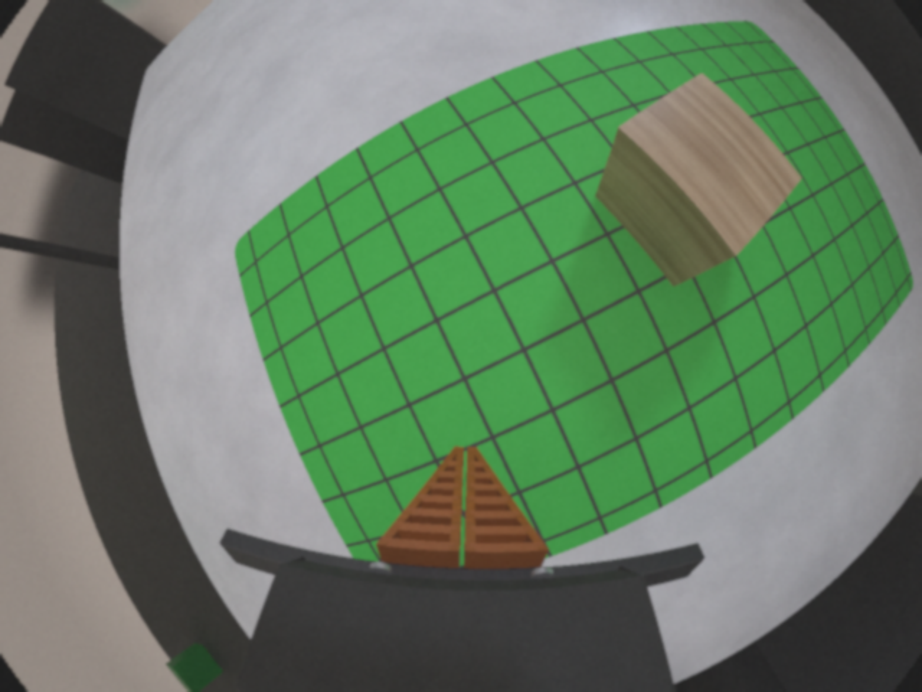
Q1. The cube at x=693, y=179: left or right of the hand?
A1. Right.

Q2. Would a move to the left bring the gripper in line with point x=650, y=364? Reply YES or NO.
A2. NO.

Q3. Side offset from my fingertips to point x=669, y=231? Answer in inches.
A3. 2.9 in right.

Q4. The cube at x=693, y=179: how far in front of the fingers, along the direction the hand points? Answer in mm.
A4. 14 mm.

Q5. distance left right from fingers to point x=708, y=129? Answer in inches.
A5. 3.2 in right.

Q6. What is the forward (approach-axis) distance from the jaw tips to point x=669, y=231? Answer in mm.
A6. 32 mm.

